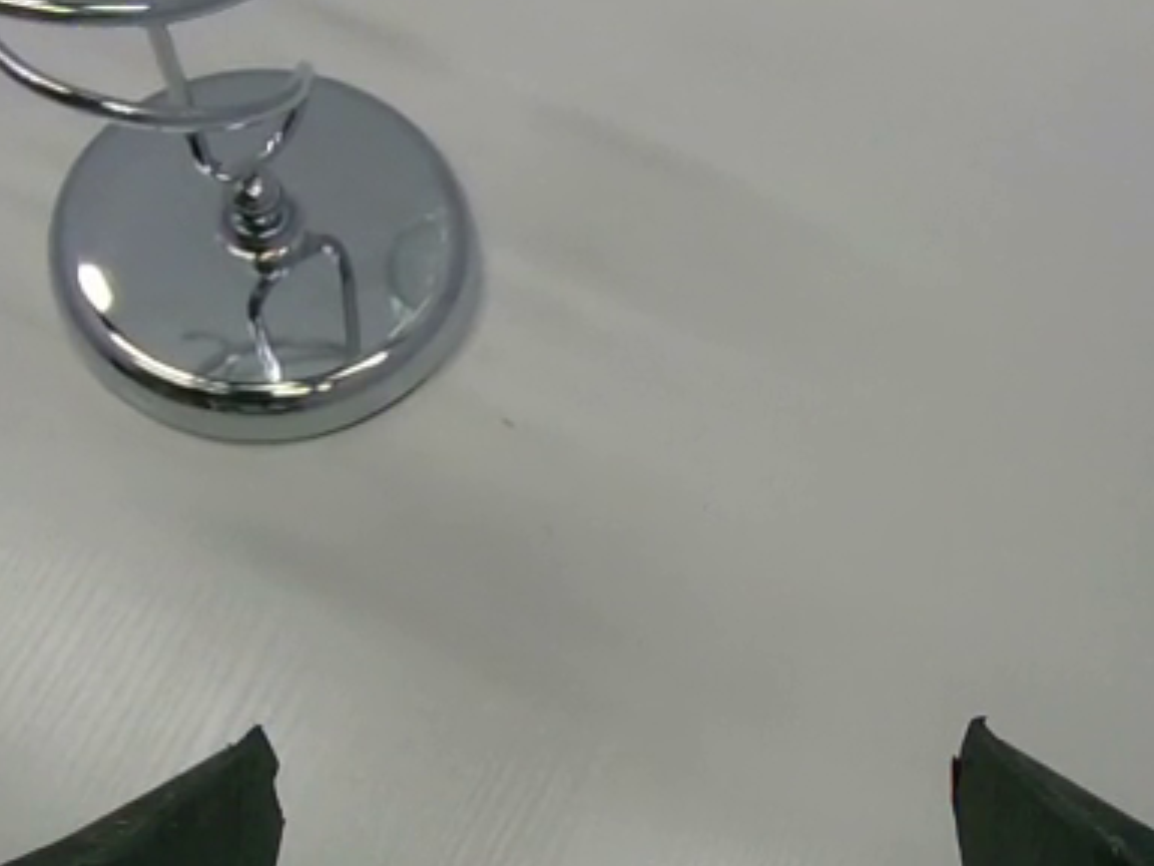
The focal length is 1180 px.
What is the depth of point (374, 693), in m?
0.385
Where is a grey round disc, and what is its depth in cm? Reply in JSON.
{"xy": [151, 275], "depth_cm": 40.0}
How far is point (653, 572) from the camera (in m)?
0.412
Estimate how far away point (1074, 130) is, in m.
0.505
